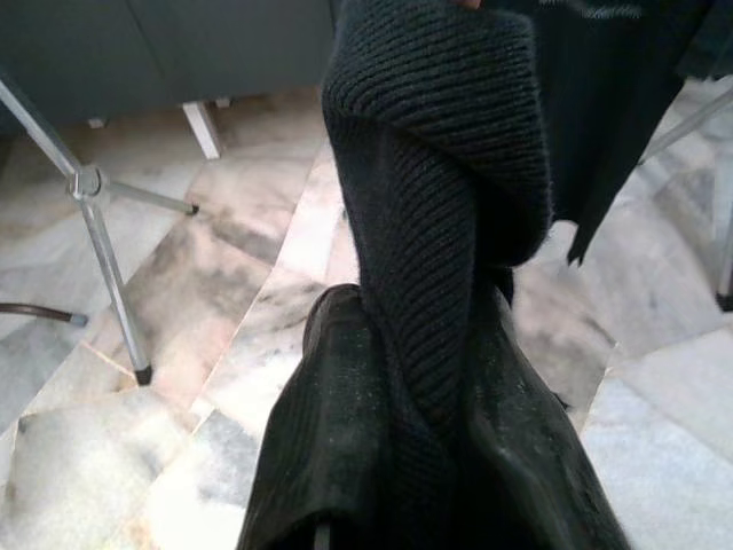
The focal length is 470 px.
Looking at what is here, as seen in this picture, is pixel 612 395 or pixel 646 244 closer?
pixel 612 395

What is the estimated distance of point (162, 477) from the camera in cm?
74.9

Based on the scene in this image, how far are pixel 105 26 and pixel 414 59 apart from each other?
1.047 m

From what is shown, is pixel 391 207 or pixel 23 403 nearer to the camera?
pixel 391 207

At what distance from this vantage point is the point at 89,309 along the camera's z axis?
97.0 centimetres

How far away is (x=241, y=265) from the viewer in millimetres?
1002

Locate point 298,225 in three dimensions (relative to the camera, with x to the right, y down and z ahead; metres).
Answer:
(-0.170, -0.110, 1.053)

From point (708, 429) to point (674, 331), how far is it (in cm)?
17.0

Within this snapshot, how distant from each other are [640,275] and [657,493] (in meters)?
0.393

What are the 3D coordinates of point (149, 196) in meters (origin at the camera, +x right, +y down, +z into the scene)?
(-0.458, -0.158, 0.941)

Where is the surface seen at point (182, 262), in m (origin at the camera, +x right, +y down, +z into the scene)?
(-0.423, -0.023, 1.024)

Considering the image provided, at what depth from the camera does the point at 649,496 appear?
664 mm

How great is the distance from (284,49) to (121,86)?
35.9 cm

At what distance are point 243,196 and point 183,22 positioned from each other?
392 mm

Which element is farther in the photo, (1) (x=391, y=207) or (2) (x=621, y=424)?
(2) (x=621, y=424)

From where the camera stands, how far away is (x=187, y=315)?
0.935m

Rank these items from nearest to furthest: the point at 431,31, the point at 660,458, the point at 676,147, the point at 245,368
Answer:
the point at 431,31 → the point at 660,458 → the point at 245,368 → the point at 676,147

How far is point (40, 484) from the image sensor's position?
766 mm

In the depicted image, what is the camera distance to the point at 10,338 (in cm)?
94.8

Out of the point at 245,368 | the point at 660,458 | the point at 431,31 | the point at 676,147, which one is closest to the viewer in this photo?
the point at 431,31

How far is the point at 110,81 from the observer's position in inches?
37.72

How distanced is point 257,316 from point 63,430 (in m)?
0.389

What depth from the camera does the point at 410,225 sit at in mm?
60
